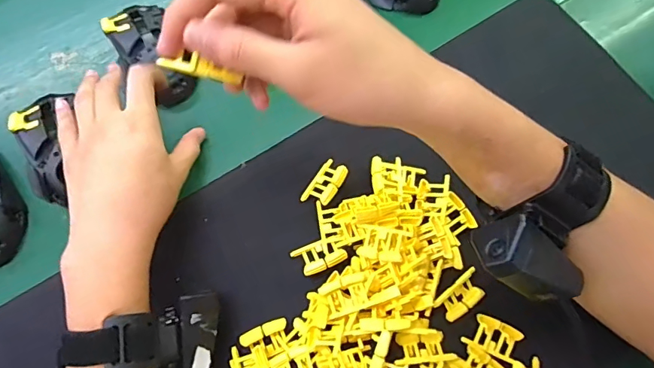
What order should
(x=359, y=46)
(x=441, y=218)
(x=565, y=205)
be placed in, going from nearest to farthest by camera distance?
1. (x=359, y=46)
2. (x=565, y=205)
3. (x=441, y=218)

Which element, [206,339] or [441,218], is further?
[441,218]

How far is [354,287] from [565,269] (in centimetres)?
14.0

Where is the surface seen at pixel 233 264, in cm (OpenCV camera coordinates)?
(-7.7, 6.6, 37.2)

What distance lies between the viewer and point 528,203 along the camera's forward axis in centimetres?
26.4

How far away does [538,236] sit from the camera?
25.4cm

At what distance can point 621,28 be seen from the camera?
44.5 centimetres

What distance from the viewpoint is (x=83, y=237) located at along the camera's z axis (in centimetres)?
29.7

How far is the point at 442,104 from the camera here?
23.4 centimetres

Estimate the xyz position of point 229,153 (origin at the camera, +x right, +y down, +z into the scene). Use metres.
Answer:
(-0.092, -0.028, 0.425)

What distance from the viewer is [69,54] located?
454mm

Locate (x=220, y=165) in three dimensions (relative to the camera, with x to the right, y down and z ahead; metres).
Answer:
(-0.100, -0.017, 0.421)

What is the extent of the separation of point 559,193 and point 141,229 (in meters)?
0.265

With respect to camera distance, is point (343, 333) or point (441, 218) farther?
point (441, 218)

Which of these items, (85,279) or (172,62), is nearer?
(172,62)

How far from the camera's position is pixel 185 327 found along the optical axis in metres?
0.316

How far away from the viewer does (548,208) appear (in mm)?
262

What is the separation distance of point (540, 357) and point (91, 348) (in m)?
0.316

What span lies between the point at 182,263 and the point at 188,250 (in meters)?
0.012

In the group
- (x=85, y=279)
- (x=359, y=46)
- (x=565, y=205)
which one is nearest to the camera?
(x=359, y=46)

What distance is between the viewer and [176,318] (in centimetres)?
31.7

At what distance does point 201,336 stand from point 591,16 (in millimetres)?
463

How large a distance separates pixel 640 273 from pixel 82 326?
13.44 inches
